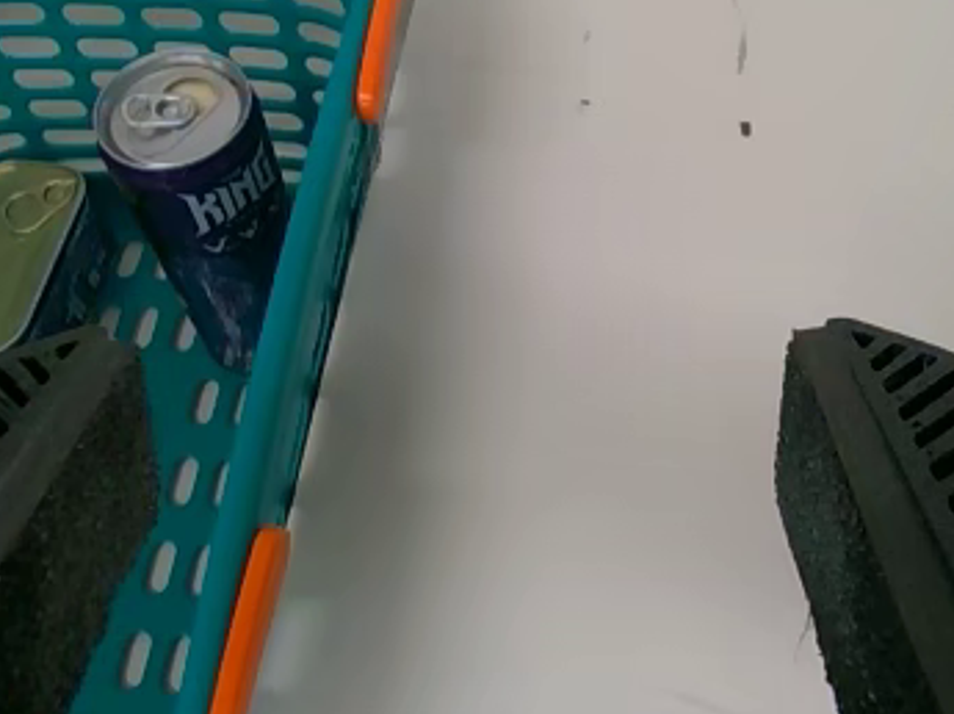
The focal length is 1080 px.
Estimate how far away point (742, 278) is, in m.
0.352
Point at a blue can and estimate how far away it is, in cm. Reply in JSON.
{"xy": [186, 142], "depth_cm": 36.8}
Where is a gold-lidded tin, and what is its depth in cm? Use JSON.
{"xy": [20, 258], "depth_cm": 46.9}
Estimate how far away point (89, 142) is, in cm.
50.9
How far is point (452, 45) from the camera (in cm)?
40.8
